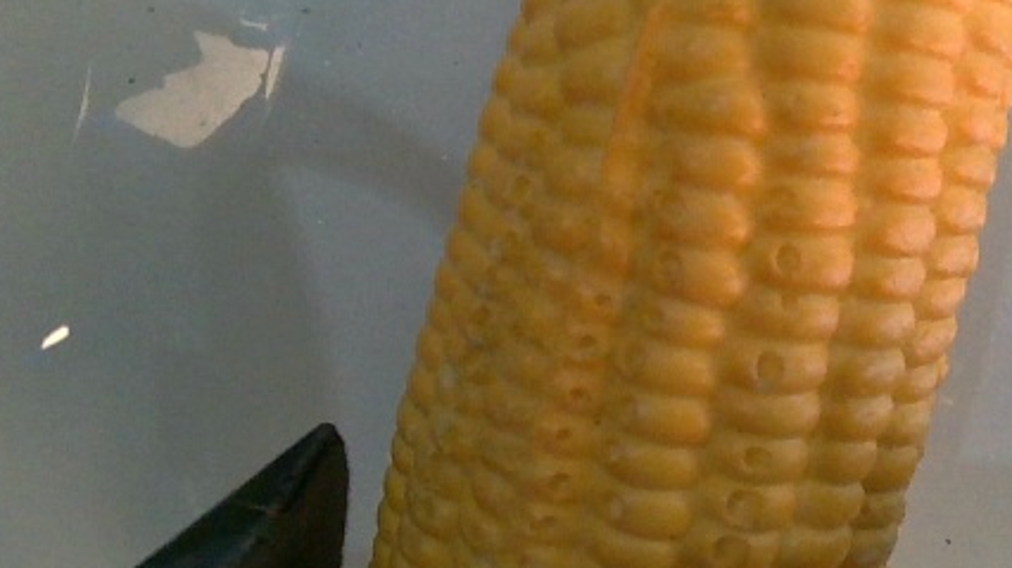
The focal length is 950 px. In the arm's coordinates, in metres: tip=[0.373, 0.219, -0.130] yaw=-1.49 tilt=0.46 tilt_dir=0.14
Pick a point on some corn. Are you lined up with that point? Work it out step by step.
Corn: at (682, 350)
Where the gripper would land: (723, 465)
Offset right in the image ~ -0.005 m
Offset up in the image ~ 0.017 m
Image right, in the arm's axes = (cos(yaw), sin(yaw)) = (cos(-1.49), sin(-1.49)) = (0.081, -0.997)
Image up, in the arm's axes = (-sin(yaw), cos(yaw)) = (0.997, 0.081)
Move = offset right * image right + offset up * image up = -0.005 * (0.081, -0.997) + 0.017 * (0.997, 0.081) = (0.017, 0.006) m
Target = tip + move = (0.373, 0.219) + (0.017, 0.006) = (0.390, 0.225) m
Distance to move = sqrt(0.017**2 + 0.006**2) = 0.018 m
Lined up (within 0.02 m)? 0.018 < 0.02, so yes
